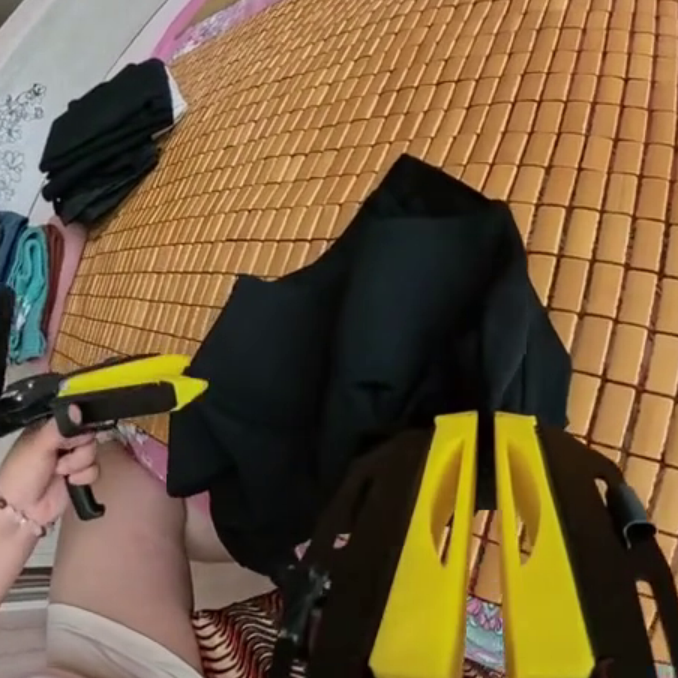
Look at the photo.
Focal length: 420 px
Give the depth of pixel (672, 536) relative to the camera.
I'd estimate 18.3cm.
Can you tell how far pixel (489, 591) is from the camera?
24.2cm.
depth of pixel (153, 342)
About 60.3cm.
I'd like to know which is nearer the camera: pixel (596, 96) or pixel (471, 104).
Pixel (596, 96) is in front.
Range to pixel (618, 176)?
Looks like 27.8cm.
